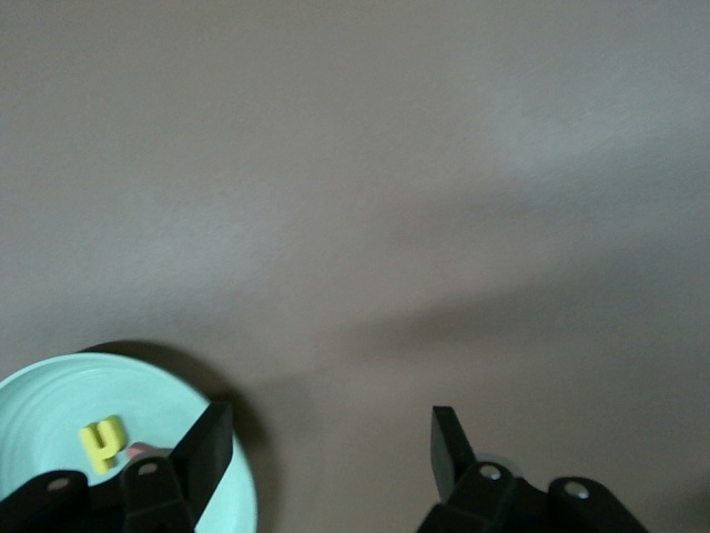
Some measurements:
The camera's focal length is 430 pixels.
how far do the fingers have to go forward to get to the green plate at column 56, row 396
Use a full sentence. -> The along-axis distance from the fingertips to the green plate at column 56, row 396 works out to 4.7 inches.
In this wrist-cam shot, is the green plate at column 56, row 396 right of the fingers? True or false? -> False.
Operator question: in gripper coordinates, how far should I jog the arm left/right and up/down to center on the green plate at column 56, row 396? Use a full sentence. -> The in-plane displacement from the gripper axis to the green plate at column 56, row 396 amounts to 7.6 inches left and 1.3 inches down.
